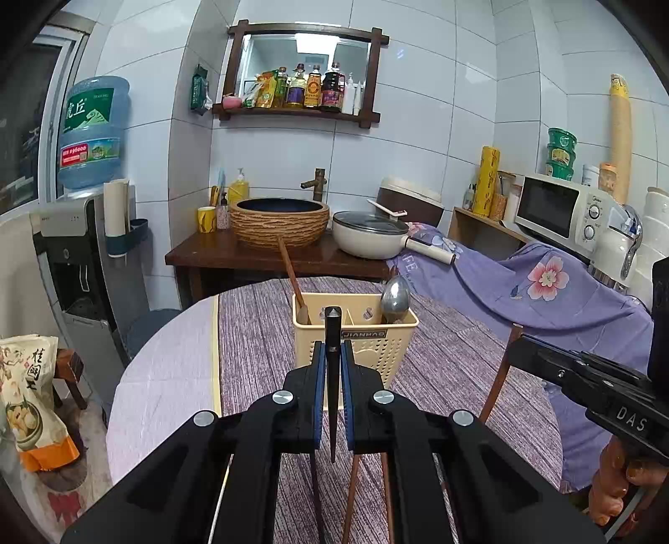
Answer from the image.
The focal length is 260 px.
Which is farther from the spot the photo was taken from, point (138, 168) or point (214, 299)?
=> point (138, 168)
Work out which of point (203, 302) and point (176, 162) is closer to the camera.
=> point (203, 302)
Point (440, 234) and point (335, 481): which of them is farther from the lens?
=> point (440, 234)
